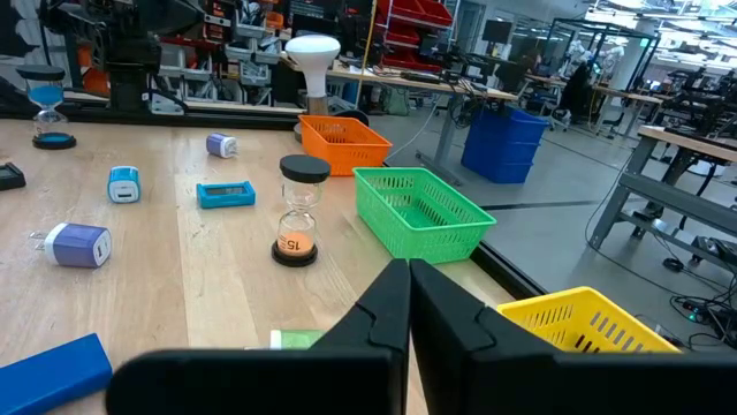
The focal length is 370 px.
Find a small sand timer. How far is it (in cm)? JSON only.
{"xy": [305, 171], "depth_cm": 33.1}
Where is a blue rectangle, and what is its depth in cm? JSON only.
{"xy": [65, 374], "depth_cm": 21.6}
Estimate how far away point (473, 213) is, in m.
0.441
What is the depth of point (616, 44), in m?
4.735
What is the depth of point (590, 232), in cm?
292.6
